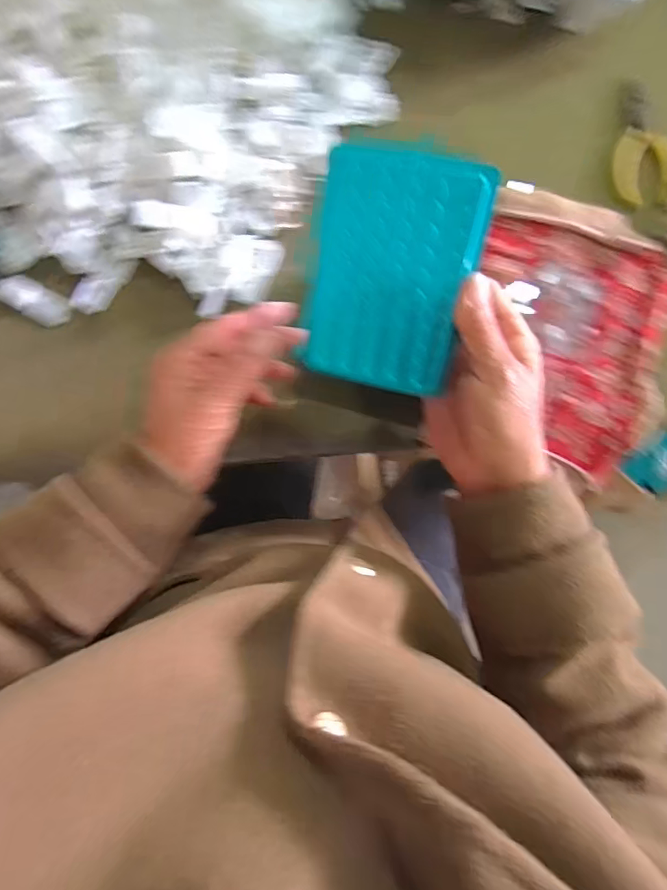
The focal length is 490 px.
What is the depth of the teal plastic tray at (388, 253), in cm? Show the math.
Edge pixels: (423, 147), (362, 385)
Physical size ≈ 14.3 cm
Apparent size = √((423 − 362)² + (385 − 147)²) = 246 px
Distance = focal length × physical size ÷ apparent size = 490 × 14.3 ÷ 246 = 28.5 cm
